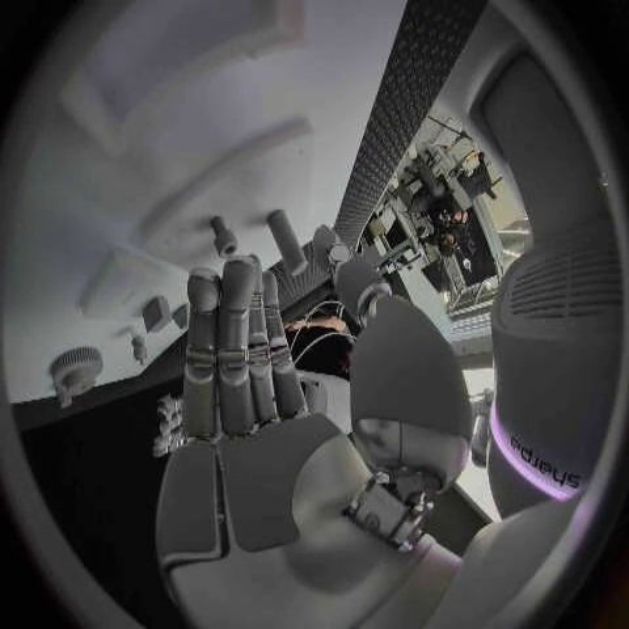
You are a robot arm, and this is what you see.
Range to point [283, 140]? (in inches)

3.2 inches

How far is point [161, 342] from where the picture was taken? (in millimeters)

193 millimeters

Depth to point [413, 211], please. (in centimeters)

192.8 centimeters

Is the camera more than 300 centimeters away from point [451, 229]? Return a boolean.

False

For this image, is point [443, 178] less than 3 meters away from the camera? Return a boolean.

True

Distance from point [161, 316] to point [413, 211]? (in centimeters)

255.1 centimeters

